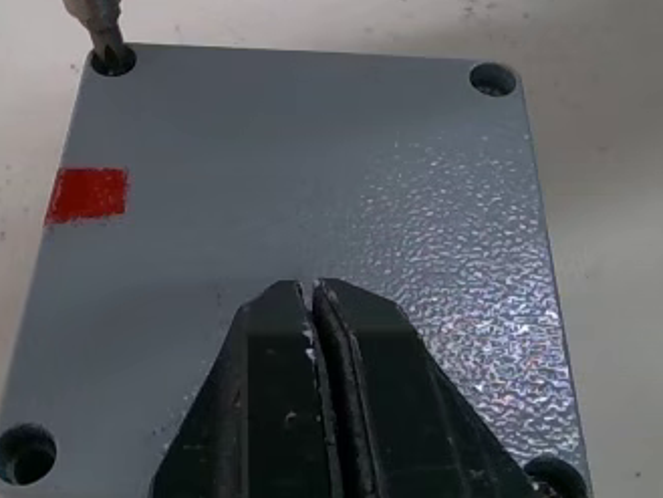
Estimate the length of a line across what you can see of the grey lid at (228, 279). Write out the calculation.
Real span ≈ 7.1 cm
Edge pixels: (25, 307), (547, 237)
Span in the image = √((547 − 25)² + (307 − 237)²) = 527 px
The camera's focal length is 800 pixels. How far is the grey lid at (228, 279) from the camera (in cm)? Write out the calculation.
Depth = focal length × real span / span in the image = 800 × 7.1 / 527 = 10.8 cm
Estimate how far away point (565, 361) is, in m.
0.098
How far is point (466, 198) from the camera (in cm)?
11.3
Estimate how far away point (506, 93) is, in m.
0.127
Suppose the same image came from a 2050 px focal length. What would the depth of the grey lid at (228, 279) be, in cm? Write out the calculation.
Depth = focal length × real span / span in the image = 2050 × 7.1 / 527 = 27.6 cm
